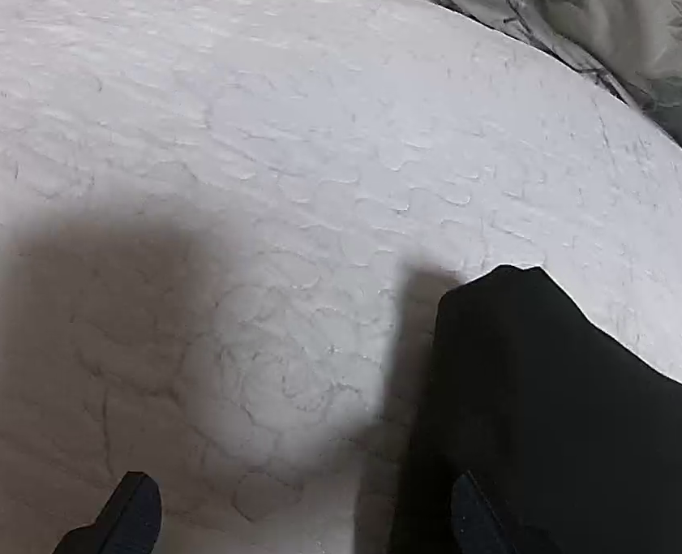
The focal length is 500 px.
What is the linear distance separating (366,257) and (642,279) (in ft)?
0.608

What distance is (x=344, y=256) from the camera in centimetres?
20.3

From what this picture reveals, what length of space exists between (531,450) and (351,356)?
0.236ft

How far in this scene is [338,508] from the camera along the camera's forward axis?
15.1cm

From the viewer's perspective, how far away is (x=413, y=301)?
20.1 centimetres

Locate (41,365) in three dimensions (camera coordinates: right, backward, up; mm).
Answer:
(-99, -144, -27)

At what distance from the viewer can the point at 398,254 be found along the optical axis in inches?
8.36

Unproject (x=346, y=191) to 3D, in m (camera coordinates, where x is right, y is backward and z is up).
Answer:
(0.003, -0.223, 0.038)

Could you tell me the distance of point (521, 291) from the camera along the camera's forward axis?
0.165 meters

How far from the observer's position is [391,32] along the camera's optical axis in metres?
0.318

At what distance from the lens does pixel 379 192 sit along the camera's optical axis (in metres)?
0.229

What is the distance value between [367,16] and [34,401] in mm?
315

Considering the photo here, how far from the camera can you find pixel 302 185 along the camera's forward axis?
218mm

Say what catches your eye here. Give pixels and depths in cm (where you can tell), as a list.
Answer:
- black pants [565,481]
- white quilt [184,156]: 20.8 cm

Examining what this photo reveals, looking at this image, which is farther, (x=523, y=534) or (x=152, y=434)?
(x=152, y=434)

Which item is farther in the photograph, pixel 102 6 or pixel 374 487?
pixel 102 6

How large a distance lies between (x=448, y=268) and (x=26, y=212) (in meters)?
0.180

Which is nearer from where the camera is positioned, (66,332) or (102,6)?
(66,332)
